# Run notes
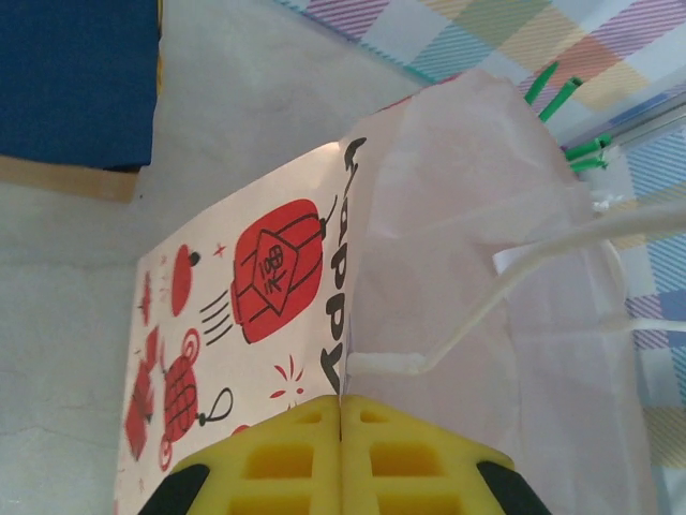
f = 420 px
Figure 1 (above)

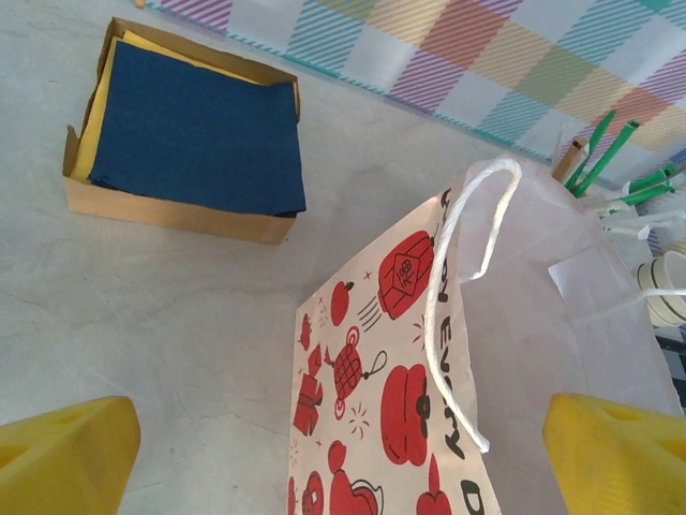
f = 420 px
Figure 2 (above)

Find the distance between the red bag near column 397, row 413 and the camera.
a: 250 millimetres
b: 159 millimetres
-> a
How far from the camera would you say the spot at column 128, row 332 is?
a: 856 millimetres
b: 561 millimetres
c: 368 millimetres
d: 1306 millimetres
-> c
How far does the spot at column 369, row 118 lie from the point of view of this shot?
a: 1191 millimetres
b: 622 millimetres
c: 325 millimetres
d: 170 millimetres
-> b
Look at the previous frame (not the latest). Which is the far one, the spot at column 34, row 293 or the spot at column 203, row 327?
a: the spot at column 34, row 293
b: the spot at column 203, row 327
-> a
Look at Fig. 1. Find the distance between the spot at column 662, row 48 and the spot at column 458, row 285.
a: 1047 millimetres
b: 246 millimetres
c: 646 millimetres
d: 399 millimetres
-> c
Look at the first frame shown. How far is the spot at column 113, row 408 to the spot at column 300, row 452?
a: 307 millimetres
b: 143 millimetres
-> a
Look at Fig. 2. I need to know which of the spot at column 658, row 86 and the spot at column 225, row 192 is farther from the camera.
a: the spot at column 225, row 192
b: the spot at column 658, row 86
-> b
